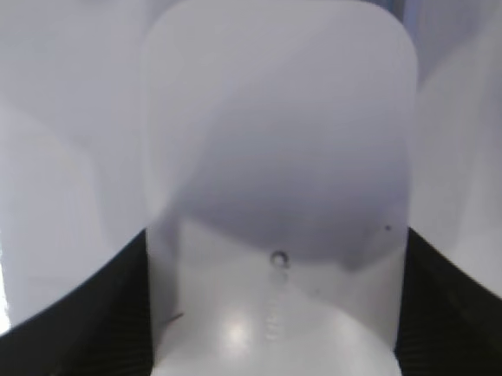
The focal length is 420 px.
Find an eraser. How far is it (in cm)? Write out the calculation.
Position in the image: (277, 144)
Edge pixels: (169, 191), (408, 191)
Span in the image = 408 - 169 = 239 px
True span: about 5.5 cm
Distance from the camera = focal length * true span / span in the image = 420 * 5.5 / 239 = 9.7 cm
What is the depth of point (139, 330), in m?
0.091
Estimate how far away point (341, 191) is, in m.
0.097
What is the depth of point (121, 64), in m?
0.137
